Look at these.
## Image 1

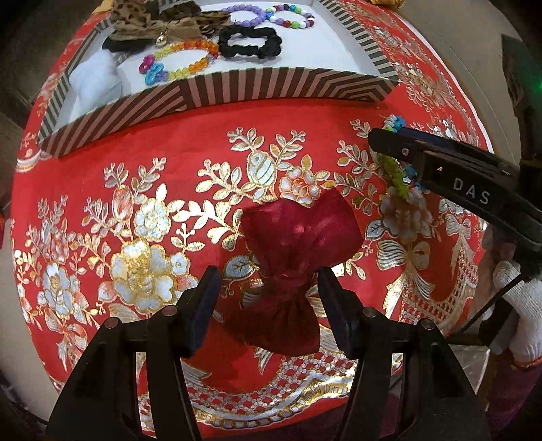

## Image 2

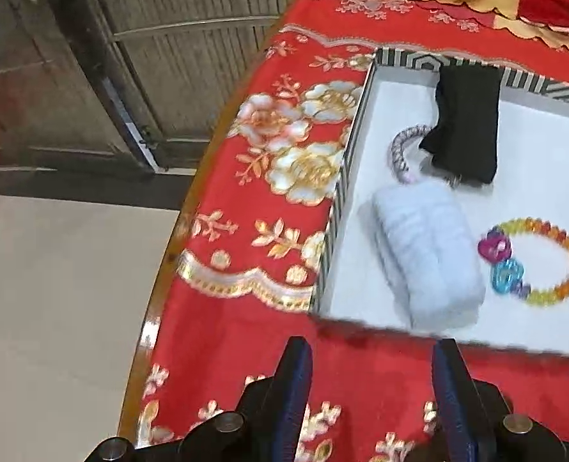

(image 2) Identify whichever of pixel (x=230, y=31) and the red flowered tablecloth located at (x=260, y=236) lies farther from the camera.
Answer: Comparing how far pixel (x=230, y=31) and the red flowered tablecloth located at (x=260, y=236) are from the camera, the farther is pixel (x=230, y=31).
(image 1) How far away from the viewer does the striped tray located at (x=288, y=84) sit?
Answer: From the lens, the striped tray located at (x=288, y=84) is about 130 millimeters away.
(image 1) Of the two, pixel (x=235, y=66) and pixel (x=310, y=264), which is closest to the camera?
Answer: Between pixel (x=235, y=66) and pixel (x=310, y=264), the lens is nearest to pixel (x=310, y=264).
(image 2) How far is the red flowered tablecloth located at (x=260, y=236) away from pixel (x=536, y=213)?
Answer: The distance separating the red flowered tablecloth located at (x=260, y=236) and pixel (x=536, y=213) is roughly 191 millimeters.
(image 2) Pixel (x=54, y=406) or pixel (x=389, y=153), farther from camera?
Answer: Of pixel (x=54, y=406) and pixel (x=389, y=153), the one sitting further away is pixel (x=54, y=406).
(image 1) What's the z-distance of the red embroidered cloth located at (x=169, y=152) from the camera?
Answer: From where the picture was taken, the red embroidered cloth located at (x=169, y=152) is about 131 millimeters away.
